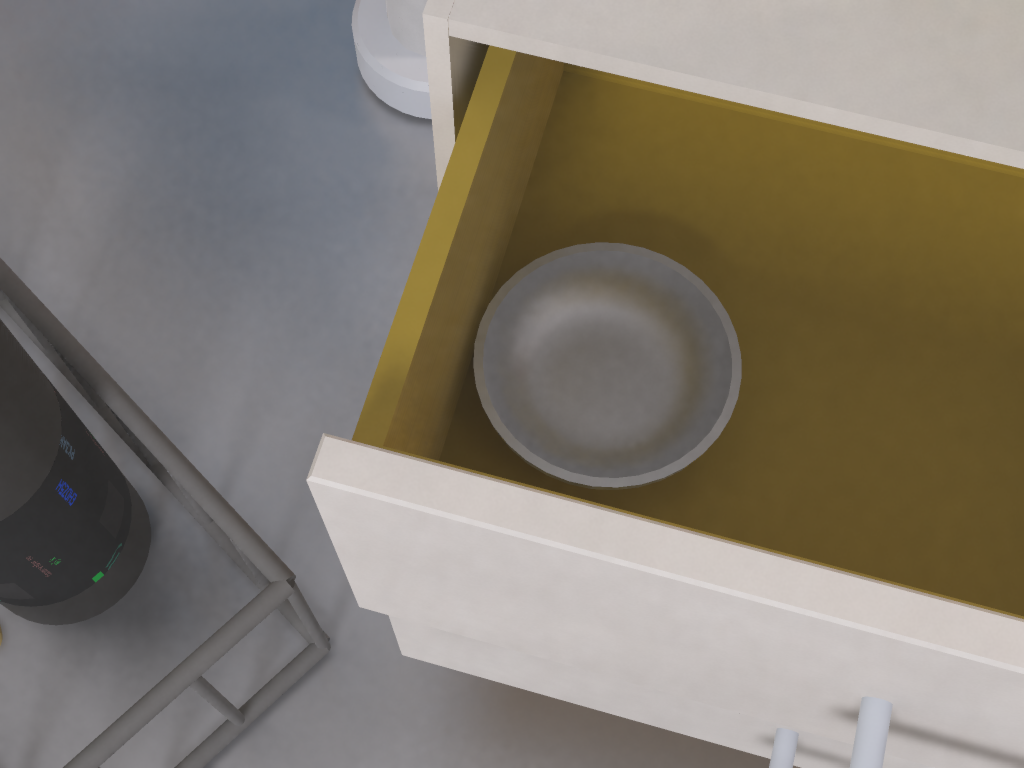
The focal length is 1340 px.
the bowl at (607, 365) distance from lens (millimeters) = 444
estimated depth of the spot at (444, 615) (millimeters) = 394
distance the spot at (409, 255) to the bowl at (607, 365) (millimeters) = 350
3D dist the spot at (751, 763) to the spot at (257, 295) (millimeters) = 369
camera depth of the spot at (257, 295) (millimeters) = 764
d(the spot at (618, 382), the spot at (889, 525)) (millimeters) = 98
